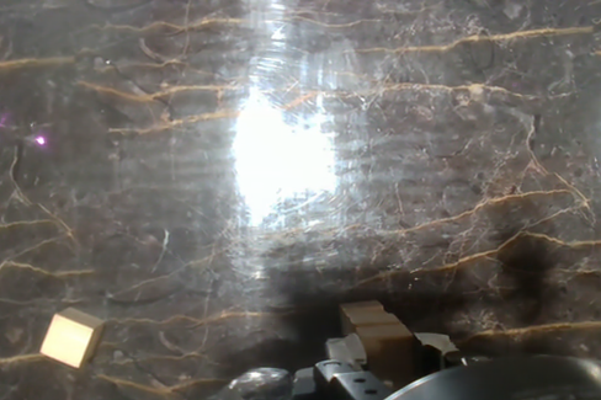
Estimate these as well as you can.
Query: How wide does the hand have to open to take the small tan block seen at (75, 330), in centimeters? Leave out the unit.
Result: 2
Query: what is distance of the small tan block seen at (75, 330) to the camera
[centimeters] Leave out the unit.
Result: 26
